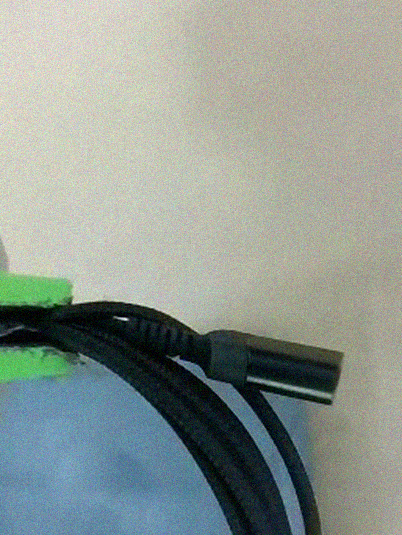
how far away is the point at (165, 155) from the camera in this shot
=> Measured from the camera, the point at (165, 155) is 35.6 cm away.
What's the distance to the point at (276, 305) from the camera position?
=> Judging by eye, the point at (276, 305) is 33.2 cm from the camera.
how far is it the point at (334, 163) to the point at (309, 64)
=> distance from the point at (334, 163) to the point at (309, 64) is roughly 6.4 cm
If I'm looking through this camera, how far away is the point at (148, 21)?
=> Judging by eye, the point at (148, 21) is 36.4 cm from the camera.
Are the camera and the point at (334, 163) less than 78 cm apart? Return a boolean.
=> true
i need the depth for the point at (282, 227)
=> The depth of the point at (282, 227) is 33.1 cm.
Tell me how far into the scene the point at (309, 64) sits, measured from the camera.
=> The distance from the camera to the point at (309, 64) is 32.8 cm.
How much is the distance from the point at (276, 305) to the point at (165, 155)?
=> The segment joining the point at (276, 305) and the point at (165, 155) has a length of 11.8 cm.
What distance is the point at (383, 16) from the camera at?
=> The estimated depth of the point at (383, 16) from the camera is 31.4 cm.
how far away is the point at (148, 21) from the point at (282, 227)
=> From the point at (282, 227) to the point at (148, 21) it is 17.1 cm.
